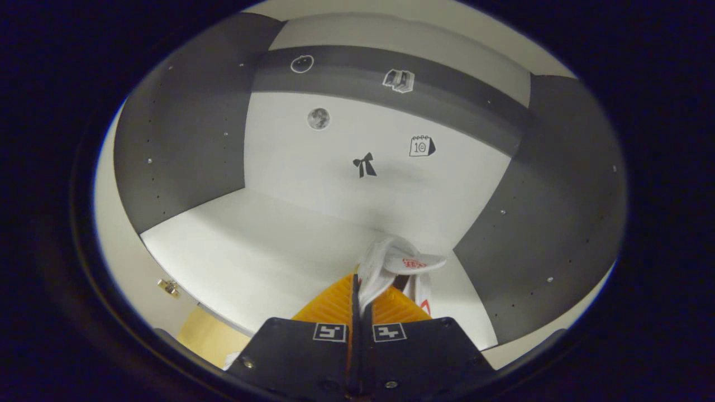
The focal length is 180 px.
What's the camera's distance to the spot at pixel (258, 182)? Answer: About 34.2 centimetres
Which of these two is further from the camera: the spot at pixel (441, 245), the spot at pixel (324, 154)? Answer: The spot at pixel (441, 245)
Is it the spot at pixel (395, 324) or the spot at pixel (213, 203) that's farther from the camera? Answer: The spot at pixel (213, 203)
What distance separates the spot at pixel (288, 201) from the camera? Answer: About 35.4 centimetres
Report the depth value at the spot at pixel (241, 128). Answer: About 26.4 centimetres
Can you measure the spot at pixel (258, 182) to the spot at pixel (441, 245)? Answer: About 42.0 centimetres
